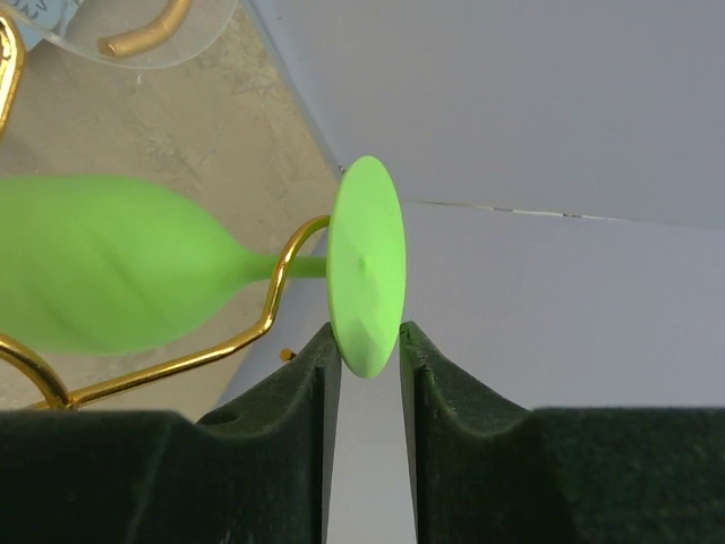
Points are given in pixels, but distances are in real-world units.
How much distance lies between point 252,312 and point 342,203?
41.9cm

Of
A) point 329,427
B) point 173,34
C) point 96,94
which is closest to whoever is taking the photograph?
point 329,427

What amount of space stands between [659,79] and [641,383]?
0.265m

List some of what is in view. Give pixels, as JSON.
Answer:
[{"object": "green wine glass", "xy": [113, 278]}]

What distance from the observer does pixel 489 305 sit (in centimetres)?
50.5

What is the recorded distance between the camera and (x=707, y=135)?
39.0 cm

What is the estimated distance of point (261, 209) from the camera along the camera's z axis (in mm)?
512

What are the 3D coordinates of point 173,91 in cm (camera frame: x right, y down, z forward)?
(-17.8, -16.9, 39.9)

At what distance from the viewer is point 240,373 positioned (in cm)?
53.7

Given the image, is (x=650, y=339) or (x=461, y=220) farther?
(x=461, y=220)

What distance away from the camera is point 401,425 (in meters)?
0.458

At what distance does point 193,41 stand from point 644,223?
50.6 centimetres

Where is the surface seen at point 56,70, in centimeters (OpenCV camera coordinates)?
(-23.0, -15.2, 32.1)

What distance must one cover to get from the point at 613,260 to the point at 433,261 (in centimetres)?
20.5

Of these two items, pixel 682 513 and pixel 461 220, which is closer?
pixel 682 513

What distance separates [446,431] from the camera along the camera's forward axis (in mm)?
62

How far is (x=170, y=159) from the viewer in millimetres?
408

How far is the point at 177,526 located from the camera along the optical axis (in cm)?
3.6
